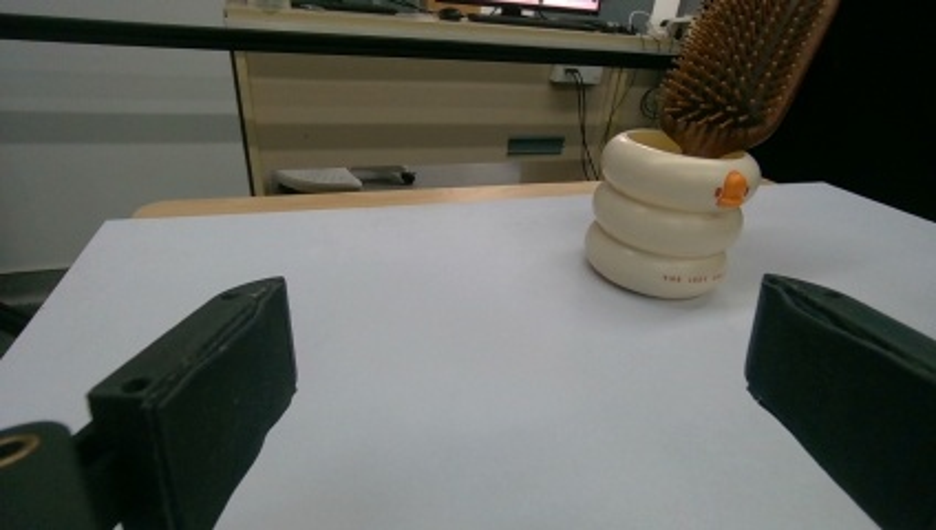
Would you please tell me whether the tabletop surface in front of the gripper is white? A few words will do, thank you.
Yes, it is white.
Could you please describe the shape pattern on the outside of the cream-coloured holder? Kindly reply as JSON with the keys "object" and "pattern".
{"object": "cream-coloured holder", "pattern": "stacked rounded rings"}
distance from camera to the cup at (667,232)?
306 mm.
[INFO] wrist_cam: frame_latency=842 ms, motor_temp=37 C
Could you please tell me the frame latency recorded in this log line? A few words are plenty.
It was 842 ms.
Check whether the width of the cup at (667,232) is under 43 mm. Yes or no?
No.
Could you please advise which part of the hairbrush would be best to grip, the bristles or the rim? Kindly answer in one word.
Rim
